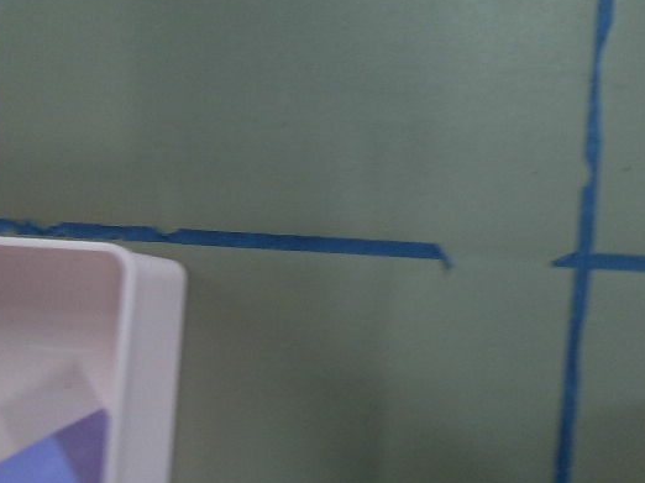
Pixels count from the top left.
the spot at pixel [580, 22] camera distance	0.356m
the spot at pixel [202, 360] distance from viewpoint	0.375m
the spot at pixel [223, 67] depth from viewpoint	0.379m
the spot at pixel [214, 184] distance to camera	0.378m
